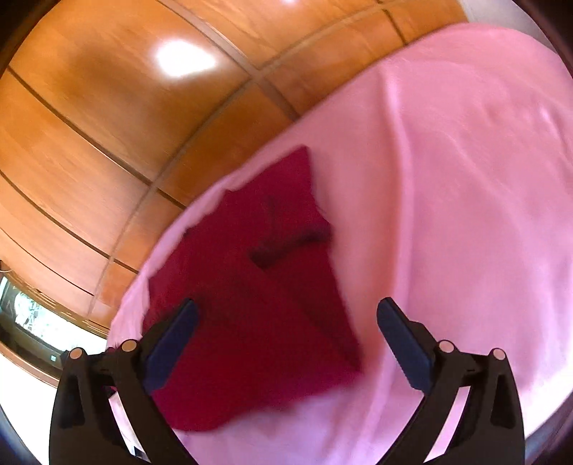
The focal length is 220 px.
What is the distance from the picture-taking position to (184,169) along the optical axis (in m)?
0.547

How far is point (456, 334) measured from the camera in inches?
5.30

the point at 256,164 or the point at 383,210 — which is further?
the point at 256,164

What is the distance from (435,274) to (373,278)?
61mm

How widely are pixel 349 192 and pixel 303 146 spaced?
0.134m

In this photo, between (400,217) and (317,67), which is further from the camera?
(317,67)

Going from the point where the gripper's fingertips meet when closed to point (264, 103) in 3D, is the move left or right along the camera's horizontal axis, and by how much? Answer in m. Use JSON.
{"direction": "left", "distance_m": 0.051}

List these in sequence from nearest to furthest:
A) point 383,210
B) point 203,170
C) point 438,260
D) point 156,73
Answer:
point 438,260, point 383,210, point 156,73, point 203,170

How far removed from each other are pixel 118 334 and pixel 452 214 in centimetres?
107.6

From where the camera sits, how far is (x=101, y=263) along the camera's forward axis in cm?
69.9

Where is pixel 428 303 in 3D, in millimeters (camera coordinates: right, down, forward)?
(128, 56, 161)

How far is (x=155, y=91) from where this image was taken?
357 mm

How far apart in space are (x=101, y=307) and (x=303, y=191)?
1.219 metres

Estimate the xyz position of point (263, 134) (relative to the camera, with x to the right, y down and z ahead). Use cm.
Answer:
(-5.6, -27.8, 52.1)

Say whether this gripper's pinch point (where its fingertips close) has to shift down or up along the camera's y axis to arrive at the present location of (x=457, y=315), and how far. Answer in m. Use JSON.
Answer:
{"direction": "down", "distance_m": 0.028}

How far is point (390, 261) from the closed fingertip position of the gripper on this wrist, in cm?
11.8

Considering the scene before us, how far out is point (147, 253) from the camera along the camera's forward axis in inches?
29.38

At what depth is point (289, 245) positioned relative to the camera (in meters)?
0.262

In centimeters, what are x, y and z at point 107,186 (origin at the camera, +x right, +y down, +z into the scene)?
(-55.2, -17.0, 50.0)

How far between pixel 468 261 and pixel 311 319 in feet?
0.544

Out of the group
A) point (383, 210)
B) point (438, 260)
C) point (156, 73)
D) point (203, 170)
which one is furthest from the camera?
point (203, 170)

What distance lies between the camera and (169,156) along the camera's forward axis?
505mm

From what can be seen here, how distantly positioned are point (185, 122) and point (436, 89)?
21.27 inches

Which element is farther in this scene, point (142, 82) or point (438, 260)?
point (142, 82)

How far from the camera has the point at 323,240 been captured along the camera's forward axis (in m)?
0.250

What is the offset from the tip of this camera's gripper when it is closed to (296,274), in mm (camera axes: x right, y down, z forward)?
(11, 0, 114)

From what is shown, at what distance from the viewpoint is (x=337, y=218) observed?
9.97 inches
